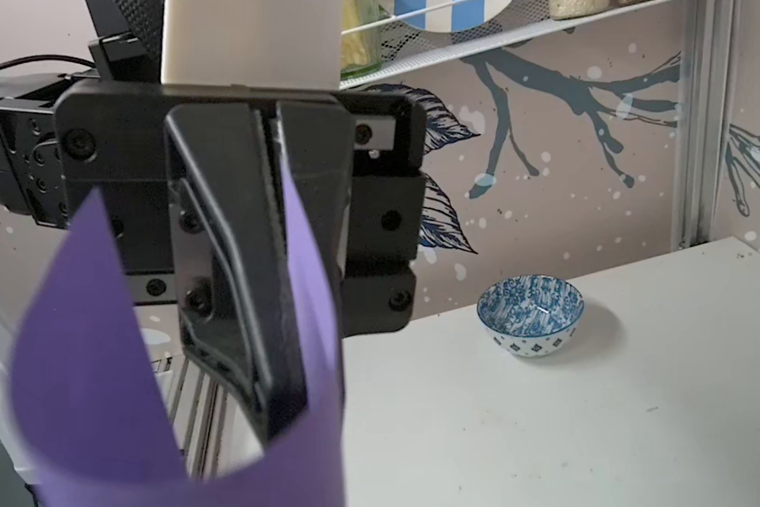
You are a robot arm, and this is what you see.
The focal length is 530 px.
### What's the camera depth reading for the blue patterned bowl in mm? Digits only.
675

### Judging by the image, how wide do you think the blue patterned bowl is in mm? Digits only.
116

